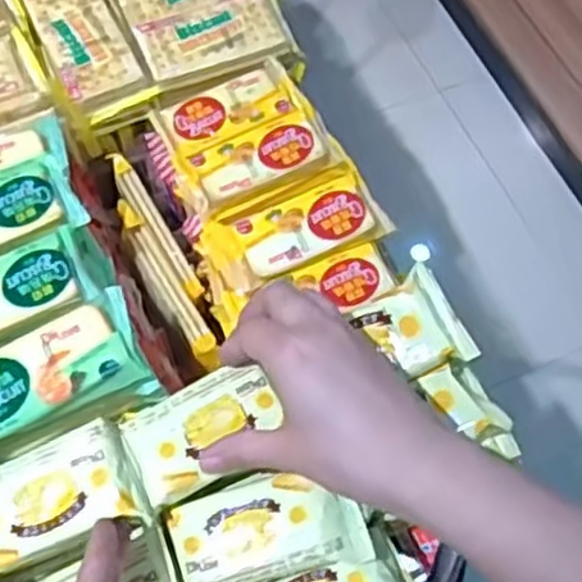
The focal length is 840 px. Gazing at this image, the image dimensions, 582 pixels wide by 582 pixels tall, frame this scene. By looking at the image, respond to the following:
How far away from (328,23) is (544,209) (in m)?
0.64

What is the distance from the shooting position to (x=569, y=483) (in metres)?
1.46

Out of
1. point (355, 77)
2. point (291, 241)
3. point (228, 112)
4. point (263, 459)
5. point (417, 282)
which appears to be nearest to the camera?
point (263, 459)

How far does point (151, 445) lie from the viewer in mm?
455

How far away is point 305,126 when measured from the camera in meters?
0.58

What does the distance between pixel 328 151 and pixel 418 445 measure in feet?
0.83

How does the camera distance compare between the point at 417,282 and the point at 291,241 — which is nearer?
the point at 417,282

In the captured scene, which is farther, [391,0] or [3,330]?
[391,0]

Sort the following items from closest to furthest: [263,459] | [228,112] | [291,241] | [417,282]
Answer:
1. [263,459]
2. [417,282]
3. [291,241]
4. [228,112]

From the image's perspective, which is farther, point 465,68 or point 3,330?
point 465,68

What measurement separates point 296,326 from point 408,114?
1431 mm

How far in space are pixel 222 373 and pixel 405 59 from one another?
4.851ft

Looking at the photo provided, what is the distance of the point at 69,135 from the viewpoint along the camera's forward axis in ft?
1.90

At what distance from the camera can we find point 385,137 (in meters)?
1.78

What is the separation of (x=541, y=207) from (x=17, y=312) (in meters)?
1.48

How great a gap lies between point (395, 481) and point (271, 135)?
0.28 metres

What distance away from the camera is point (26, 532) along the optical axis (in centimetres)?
43.3

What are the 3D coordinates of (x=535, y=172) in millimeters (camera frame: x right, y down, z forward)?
(518, -252, 1774)

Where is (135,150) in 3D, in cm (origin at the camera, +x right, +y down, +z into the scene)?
(-11.8, -10.6, 63.5)

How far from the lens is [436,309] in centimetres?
48.4

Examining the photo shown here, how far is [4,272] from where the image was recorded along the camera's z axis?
0.48 meters

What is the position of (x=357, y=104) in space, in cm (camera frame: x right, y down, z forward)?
(14.5, -40.9, 182.6)

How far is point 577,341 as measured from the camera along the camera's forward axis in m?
1.56
